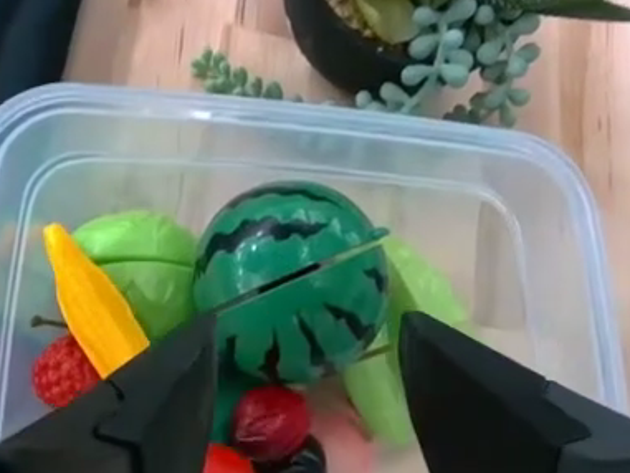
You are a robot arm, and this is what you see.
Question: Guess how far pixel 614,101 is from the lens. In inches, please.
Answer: 11.8

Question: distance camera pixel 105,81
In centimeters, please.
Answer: 22.5

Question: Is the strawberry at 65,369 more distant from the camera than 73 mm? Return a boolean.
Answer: true

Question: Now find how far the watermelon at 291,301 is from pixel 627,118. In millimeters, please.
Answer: 247

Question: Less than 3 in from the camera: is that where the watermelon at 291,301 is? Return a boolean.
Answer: false

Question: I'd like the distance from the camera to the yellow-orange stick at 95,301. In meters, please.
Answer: 0.150

